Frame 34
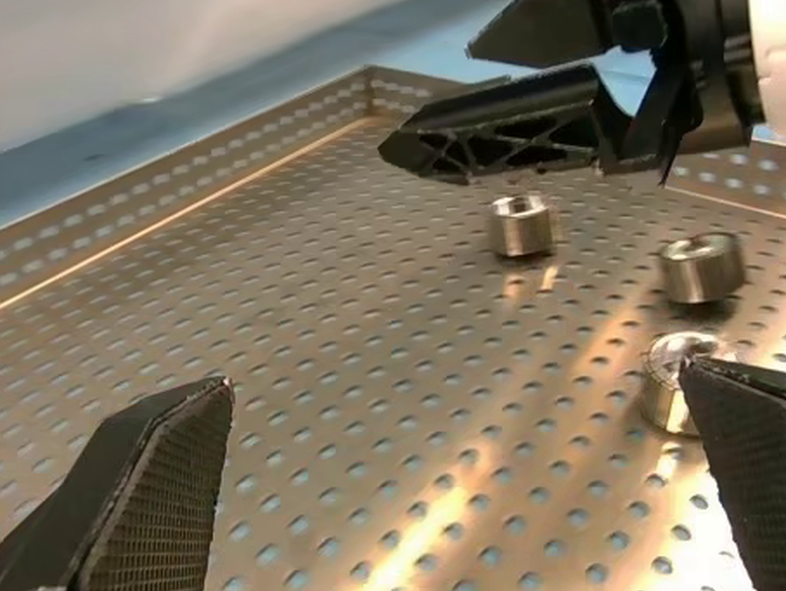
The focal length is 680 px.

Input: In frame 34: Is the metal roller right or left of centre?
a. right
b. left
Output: a. right
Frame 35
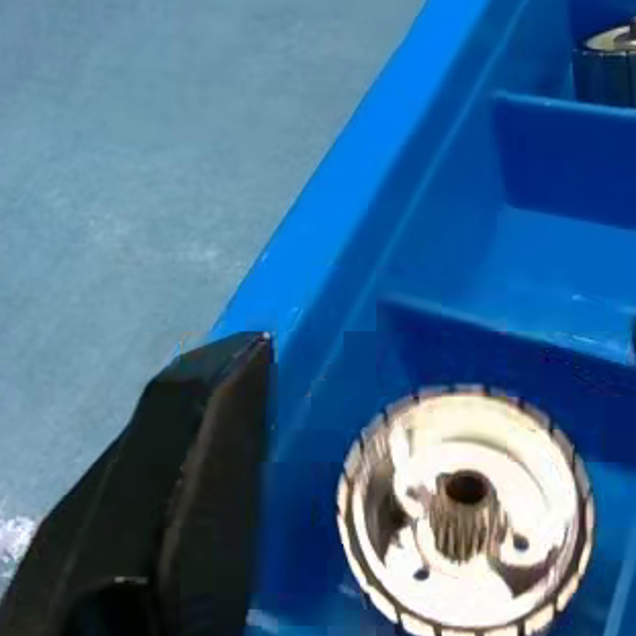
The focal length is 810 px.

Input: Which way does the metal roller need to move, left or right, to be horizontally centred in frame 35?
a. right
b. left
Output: b. left
